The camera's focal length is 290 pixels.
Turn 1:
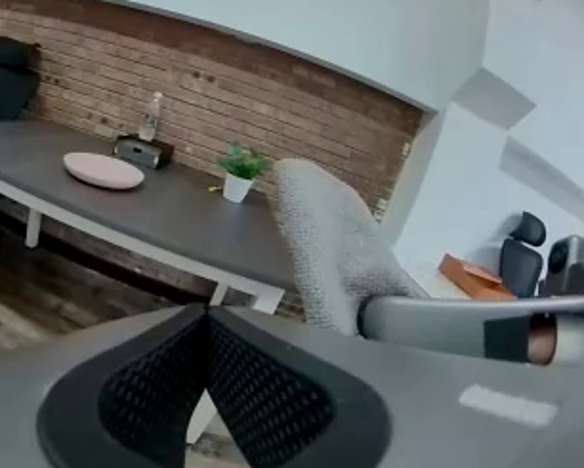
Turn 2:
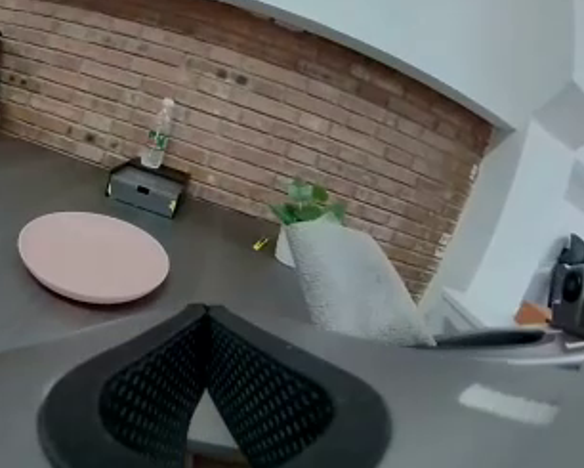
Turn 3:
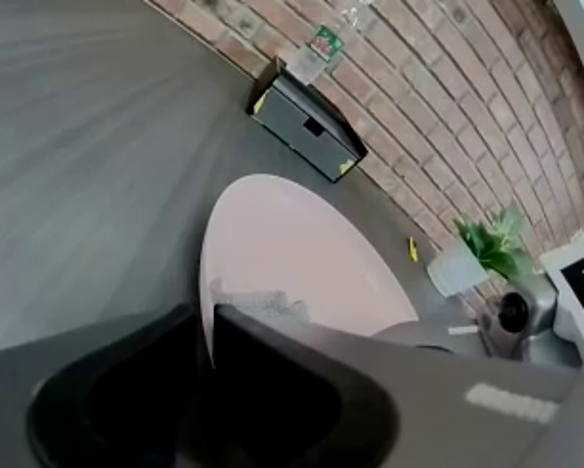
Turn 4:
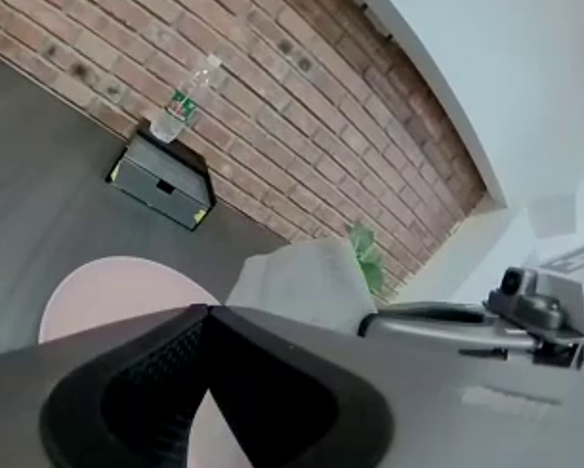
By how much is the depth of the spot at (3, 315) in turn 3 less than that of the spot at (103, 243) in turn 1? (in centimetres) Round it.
130
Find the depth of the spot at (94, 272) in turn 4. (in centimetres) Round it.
25
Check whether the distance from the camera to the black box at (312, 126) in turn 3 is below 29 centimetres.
No.
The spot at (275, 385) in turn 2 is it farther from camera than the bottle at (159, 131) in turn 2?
No.
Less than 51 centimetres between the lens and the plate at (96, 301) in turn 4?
Yes.
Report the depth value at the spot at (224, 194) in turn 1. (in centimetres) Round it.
110
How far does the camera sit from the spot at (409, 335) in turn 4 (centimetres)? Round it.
18
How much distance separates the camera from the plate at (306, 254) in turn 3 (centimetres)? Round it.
24
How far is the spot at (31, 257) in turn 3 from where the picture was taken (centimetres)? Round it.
9
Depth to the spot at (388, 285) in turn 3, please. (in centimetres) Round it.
28
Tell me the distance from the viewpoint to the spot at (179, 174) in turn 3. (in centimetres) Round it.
21
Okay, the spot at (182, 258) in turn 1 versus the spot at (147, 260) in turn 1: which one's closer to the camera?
spot at (182, 258) in turn 1
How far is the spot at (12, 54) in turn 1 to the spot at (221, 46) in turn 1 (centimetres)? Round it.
110
